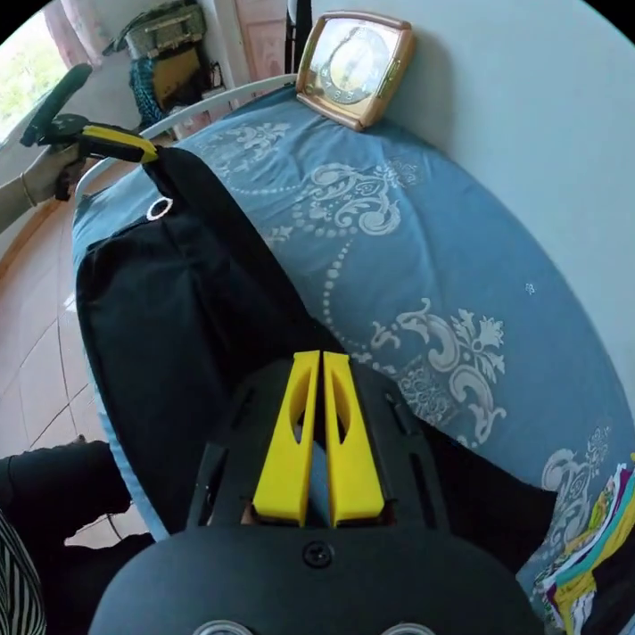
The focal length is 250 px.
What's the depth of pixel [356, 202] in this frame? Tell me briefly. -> Around 0.484 meters.
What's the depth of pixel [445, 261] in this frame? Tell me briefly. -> Around 0.419 meters.
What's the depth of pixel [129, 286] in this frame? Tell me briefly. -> Around 0.416 meters.
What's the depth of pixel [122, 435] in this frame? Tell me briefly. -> Around 0.311 meters.
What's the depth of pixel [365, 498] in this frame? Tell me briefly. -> Around 0.054 meters.
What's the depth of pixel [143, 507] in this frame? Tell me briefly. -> Around 0.266 meters.
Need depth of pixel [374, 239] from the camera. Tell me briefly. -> 0.445 meters.
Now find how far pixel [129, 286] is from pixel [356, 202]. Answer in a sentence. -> It comes to 0.478 meters.
